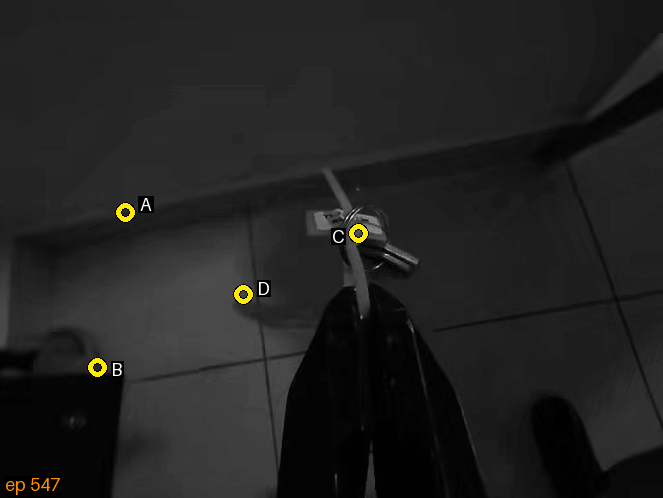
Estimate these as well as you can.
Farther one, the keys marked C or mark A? The more distant is mark A.
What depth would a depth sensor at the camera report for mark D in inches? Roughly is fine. 28 inches, roughly.
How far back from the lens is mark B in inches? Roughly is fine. Around 29 inches.
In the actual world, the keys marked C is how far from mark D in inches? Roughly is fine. My estimate is 24 inches.
